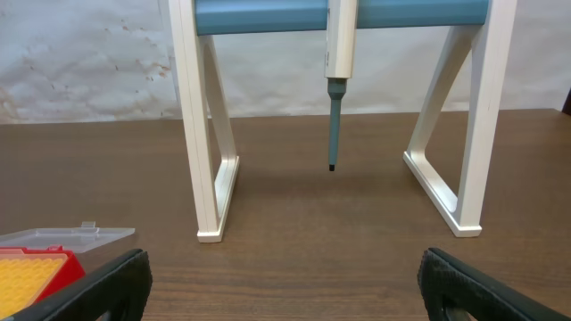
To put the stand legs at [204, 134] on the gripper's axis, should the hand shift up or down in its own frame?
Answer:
Down.
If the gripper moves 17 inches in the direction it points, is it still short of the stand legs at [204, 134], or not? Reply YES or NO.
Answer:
NO.
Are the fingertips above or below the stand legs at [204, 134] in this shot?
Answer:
Below.
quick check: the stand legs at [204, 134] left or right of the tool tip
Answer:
Left.
